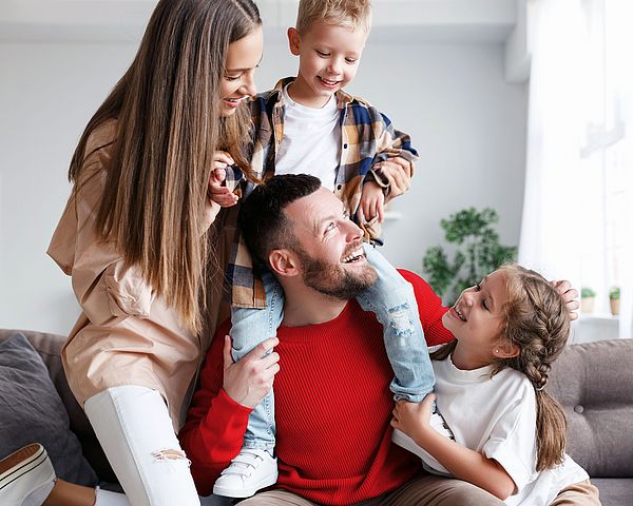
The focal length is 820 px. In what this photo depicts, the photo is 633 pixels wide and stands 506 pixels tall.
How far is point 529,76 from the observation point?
624cm

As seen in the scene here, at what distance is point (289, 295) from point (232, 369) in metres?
0.27

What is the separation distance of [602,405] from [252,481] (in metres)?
1.19

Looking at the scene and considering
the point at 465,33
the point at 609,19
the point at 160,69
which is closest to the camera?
the point at 160,69

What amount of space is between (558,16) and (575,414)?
326 cm

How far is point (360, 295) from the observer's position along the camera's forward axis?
2.10 meters

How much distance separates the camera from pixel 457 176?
6.44 m

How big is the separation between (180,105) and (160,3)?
0.25 metres

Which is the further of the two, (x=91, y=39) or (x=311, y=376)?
(x=91, y=39)

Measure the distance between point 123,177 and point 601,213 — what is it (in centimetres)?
370

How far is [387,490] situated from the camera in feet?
6.86

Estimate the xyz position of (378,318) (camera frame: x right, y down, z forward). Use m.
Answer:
(0.16, 0.17, 2.08)

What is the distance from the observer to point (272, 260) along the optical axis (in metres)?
2.12

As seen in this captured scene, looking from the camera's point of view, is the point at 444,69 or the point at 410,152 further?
the point at 444,69

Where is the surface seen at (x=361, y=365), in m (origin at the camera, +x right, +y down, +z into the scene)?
(0.12, 0.29, 2.14)

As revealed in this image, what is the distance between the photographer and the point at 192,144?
73.3 inches

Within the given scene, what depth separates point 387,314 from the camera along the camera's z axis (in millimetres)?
2045

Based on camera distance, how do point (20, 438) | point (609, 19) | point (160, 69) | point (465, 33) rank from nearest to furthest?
point (160, 69), point (20, 438), point (609, 19), point (465, 33)

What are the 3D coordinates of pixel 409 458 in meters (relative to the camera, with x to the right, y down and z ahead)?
(0.25, 0.54, 2.16)

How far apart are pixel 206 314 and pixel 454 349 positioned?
0.68 metres

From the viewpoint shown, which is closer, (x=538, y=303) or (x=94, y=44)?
(x=538, y=303)

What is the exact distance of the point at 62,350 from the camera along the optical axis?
2.06 meters

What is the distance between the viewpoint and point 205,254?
202 cm
